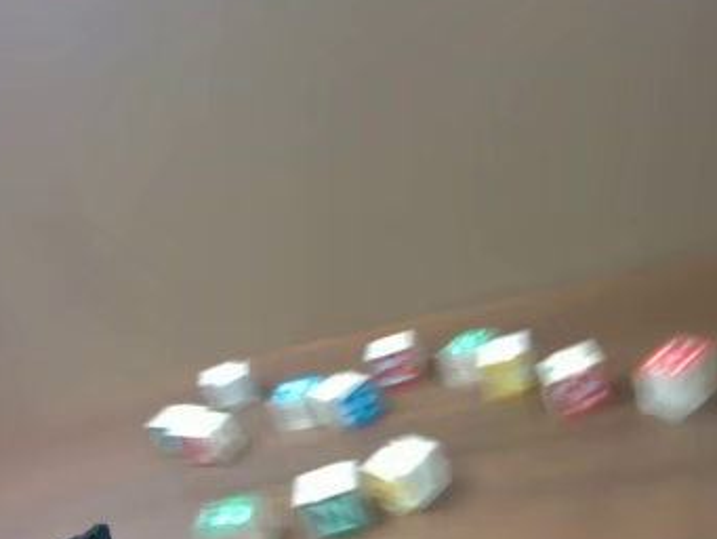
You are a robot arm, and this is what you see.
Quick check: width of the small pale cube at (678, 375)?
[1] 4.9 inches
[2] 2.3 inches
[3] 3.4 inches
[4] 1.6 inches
[4] 1.6 inches
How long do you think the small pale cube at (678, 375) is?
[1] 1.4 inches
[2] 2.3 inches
[2] 2.3 inches
